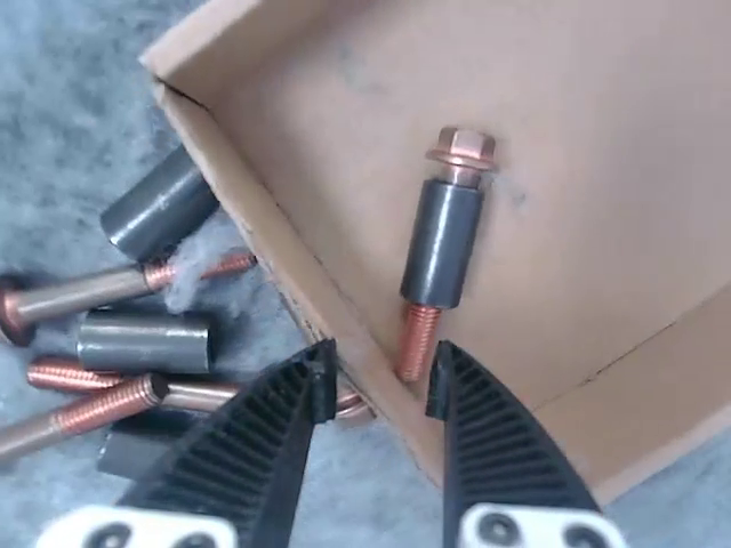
> Tell me how far into the scene the surface at (149, 206) sits, measured from the camera. (in inches) Leave out the unit.
5.7
> In terms of depth, which comes first from the camera: the surface at (79, 93) or the cardboard box at pixel (594, 148)?
surface at (79, 93)
> depth from camera for the surface at (625, 380)
(in inches) Leave out the unit.
7.3
> What distance is the surface at (408, 521) from the camera at in inches? Leave out the unit.
7.2
